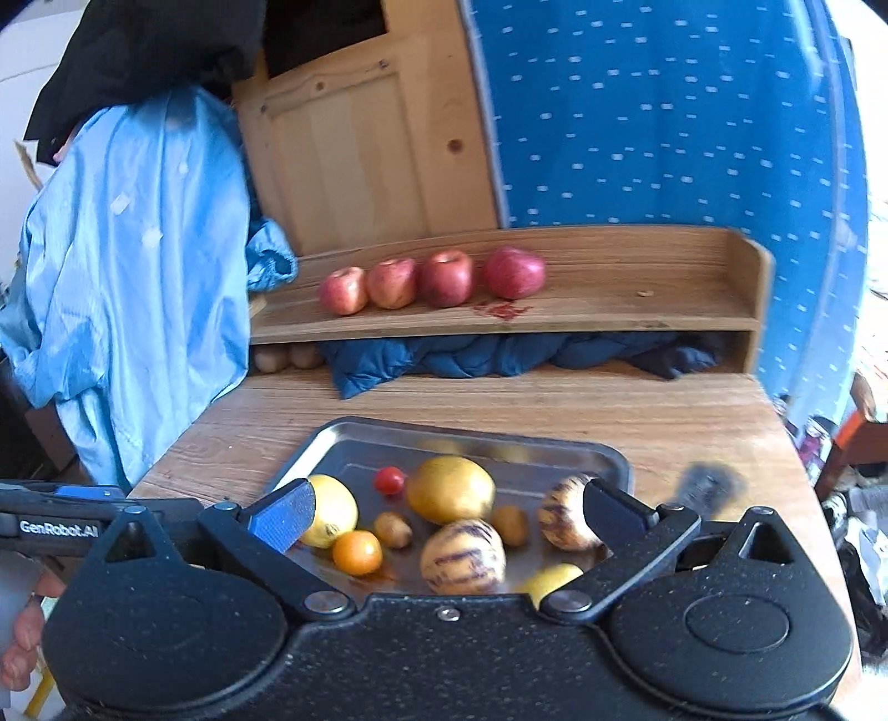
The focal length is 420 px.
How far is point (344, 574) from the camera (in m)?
0.281
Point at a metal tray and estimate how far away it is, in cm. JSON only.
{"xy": [347, 449], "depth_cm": 40.3}
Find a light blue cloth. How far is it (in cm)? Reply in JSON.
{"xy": [125, 319], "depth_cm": 40.1}
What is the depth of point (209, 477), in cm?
39.7
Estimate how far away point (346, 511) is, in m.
0.288
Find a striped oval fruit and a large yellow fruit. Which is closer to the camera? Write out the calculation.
Striped oval fruit: at (464, 559), depth ≈ 22.8 cm
Large yellow fruit: at (448, 489), depth ≈ 28.1 cm
Comparison: 22.8 < 28.1
Closer to the camera: striped oval fruit
